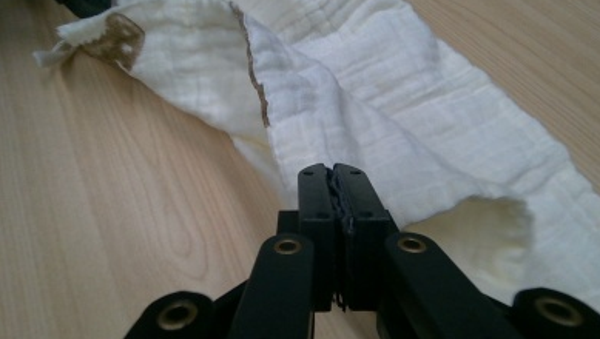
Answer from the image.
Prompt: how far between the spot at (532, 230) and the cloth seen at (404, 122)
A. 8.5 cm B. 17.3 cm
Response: A. 8.5 cm

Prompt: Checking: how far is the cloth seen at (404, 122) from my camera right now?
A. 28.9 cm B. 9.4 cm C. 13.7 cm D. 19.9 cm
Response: D. 19.9 cm

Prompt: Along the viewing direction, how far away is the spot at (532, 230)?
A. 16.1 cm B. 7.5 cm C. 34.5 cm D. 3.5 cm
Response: A. 16.1 cm

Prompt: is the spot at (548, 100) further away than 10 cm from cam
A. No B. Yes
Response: B. Yes

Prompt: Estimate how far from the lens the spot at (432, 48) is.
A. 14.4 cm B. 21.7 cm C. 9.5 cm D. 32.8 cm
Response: B. 21.7 cm

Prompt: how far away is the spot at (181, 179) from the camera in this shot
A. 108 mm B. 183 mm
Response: B. 183 mm

